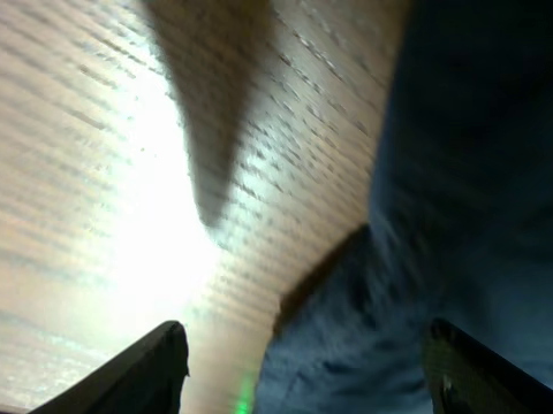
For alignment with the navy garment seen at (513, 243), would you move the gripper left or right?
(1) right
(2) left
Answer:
(1)
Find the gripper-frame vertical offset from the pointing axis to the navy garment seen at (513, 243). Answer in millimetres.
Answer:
up: 19 millimetres
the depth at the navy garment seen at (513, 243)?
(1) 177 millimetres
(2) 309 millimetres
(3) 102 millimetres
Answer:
(3)
